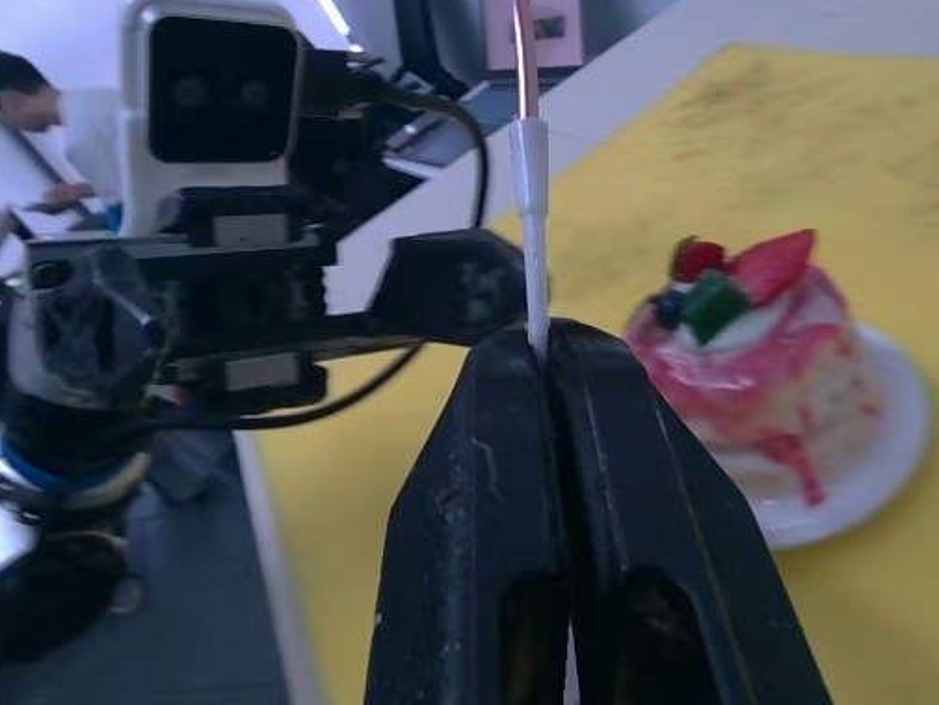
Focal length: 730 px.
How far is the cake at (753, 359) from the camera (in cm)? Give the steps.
True size ≈ 10.3 cm
Endpoints: (698, 238), (821, 505)
Size in the image = √((821 - 698)² + (505 - 238)²) = 294 px
Depth = focal length · true size / size in the image = 730 · 10.3 / 294 = 25.6 cm
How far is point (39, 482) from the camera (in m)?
0.304
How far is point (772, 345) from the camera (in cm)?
23.8
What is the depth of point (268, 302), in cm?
19.4
